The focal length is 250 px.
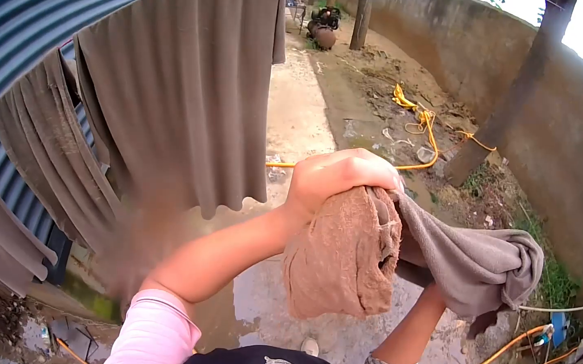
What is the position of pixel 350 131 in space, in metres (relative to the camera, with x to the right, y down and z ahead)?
(0.642, -0.560, 2.672)

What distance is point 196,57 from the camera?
0.41m

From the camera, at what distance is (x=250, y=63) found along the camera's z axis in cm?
46.4

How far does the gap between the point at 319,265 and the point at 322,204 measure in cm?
4.6

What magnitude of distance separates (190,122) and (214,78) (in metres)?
0.11

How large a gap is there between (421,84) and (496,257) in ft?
14.71

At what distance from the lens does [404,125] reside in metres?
2.73

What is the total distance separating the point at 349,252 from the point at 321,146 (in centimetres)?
223.1

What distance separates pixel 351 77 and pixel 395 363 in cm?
377.6

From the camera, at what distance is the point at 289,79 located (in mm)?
3151

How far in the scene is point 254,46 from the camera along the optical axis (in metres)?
0.44

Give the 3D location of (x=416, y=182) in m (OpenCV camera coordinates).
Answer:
(1.228, -0.005, 2.256)

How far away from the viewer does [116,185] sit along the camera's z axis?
0.53 m

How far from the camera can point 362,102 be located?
3009 mm

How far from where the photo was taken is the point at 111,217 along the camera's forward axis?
552 mm

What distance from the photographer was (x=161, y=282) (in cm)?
27.3

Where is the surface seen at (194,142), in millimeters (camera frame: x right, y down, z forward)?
(-224, -93, 545)

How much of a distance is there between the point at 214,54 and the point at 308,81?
2954 mm
